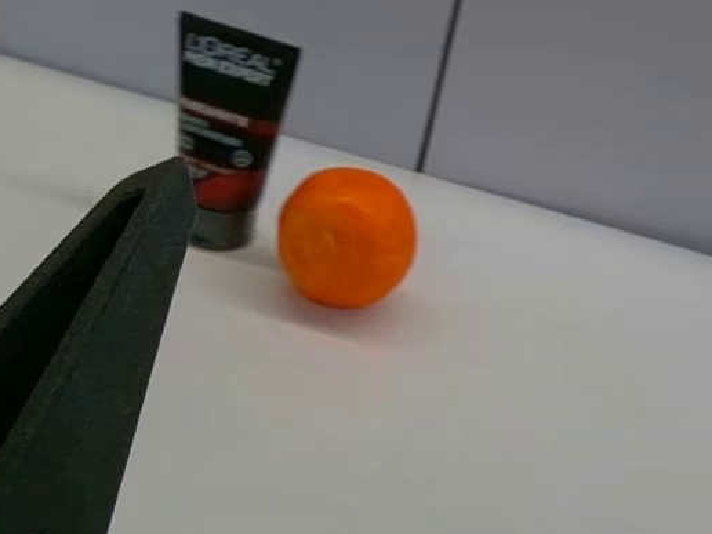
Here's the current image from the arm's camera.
(1) Looking at this photo, is point (667, 447) or point (599, 89) farther from where the picture was taken?
Solution: Out of point (667, 447) and point (599, 89), the one further from the camera is point (599, 89).
(2) How far away from the viewer does point (376, 486) sit (centimetres)?
Solution: Measured from the camera, point (376, 486) is 37.7 cm away.
(3) Depth reading at point (582, 162) (centimetres)?
Solution: The picture puts point (582, 162) at a depth of 64.7 cm.
